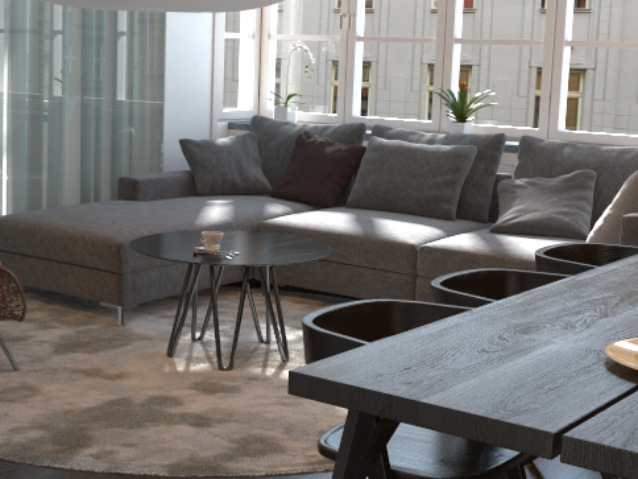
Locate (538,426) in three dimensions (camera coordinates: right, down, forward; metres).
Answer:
(0.36, 0.31, 1.97)

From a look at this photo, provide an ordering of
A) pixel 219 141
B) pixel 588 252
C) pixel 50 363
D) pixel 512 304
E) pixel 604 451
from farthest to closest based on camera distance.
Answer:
pixel 219 141, pixel 50 363, pixel 588 252, pixel 512 304, pixel 604 451

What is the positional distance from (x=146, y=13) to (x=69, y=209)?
1.50m

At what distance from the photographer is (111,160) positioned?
22.1ft

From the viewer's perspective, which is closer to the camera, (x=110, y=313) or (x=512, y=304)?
(x=512, y=304)

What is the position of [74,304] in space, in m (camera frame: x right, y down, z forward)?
(-1.22, 0.32, 5.73)

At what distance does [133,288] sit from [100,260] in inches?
7.9

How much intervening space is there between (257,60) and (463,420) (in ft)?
19.6

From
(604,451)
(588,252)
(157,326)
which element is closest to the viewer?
(604,451)

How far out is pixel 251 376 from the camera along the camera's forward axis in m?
4.59

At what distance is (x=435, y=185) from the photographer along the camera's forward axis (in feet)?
20.3

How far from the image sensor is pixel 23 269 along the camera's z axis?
5.65 m

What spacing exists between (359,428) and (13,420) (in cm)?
199

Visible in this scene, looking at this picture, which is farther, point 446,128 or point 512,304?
point 446,128

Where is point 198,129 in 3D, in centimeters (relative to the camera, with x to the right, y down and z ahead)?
(-77, -69, 737)

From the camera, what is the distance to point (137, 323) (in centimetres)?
537

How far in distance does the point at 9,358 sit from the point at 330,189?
2490 mm

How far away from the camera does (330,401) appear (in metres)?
2.18

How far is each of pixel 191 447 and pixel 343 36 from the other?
4.19 meters

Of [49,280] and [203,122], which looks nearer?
[49,280]

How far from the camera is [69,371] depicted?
4.53m

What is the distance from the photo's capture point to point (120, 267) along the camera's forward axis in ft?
17.3

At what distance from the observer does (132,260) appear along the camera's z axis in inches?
209
